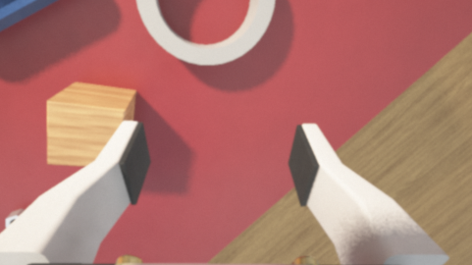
Should the end effector go left or right so it's aligned with the cube?
Answer: Left.
Question for the scene: gripper goes 8 cm ahead in its facing direction — is the cube still beyond it?
Answer: Nope.
What direction, left or right, puts the gripper in line with the point at (174, 52)?
Answer: Left.
Moving forward 4 cm along where it's aimed, does the hand stay short of the point at (174, 52)?
Answer: Yep.
